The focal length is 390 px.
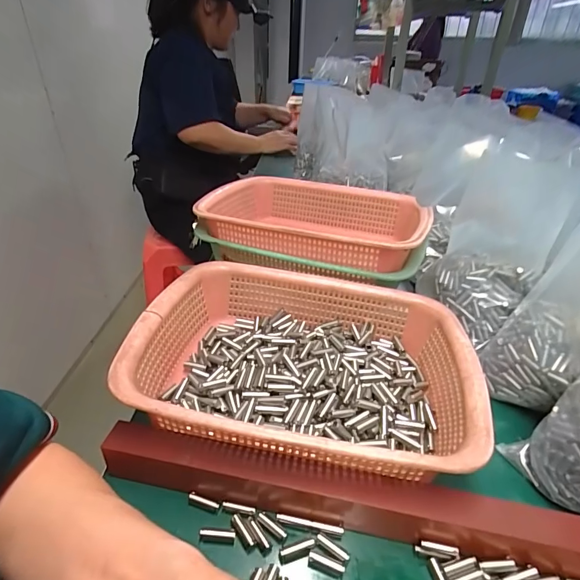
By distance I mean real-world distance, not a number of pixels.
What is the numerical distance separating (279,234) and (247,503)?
28.2cm

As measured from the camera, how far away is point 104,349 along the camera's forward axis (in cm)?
159.8

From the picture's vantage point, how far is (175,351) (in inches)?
15.57

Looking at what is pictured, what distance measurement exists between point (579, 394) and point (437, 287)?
0.643 ft

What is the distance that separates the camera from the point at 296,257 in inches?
18.26

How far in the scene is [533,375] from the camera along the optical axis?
0.36 metres

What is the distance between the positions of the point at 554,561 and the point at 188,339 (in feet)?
1.17

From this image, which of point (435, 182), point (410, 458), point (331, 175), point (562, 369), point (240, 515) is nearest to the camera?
point (410, 458)

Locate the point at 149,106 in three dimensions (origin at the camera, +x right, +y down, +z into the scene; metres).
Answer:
(-0.369, -0.482, 1.021)

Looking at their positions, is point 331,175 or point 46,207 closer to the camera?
point 331,175

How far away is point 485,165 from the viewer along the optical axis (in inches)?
19.67

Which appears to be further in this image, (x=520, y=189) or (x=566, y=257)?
(x=520, y=189)

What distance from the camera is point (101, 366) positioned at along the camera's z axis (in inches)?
63.45

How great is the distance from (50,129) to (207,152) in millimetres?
561

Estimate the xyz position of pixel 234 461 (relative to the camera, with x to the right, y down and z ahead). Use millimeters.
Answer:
(-41, 127, 287)

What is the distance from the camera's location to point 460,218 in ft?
1.53

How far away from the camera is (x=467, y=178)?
0.51 m

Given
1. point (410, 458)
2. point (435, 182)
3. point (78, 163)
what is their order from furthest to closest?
1. point (78, 163)
2. point (435, 182)
3. point (410, 458)

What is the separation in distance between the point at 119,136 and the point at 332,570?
1222 millimetres

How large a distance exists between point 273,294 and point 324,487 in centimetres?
22.8

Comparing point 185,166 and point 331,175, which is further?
point 185,166

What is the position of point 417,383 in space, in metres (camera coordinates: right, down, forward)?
(0.127, 0.094, 0.389)

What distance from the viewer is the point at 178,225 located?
3.981 ft
